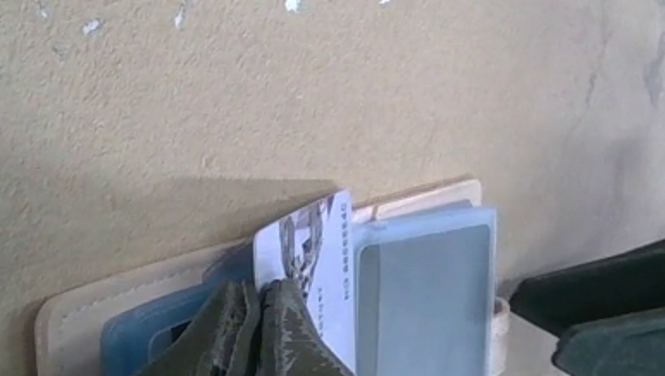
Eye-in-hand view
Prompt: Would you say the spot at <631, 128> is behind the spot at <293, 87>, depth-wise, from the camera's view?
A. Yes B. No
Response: A

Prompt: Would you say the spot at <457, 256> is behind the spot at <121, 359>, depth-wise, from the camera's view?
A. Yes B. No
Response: A

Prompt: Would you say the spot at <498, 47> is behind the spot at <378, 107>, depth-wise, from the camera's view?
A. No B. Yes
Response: B

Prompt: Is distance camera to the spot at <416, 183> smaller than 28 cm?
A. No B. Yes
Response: B

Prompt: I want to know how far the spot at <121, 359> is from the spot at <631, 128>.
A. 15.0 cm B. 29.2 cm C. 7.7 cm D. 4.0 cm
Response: B

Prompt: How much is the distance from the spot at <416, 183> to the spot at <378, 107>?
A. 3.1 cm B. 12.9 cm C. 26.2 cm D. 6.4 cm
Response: A

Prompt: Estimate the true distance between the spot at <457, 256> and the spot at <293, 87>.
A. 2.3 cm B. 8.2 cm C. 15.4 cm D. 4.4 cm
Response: B

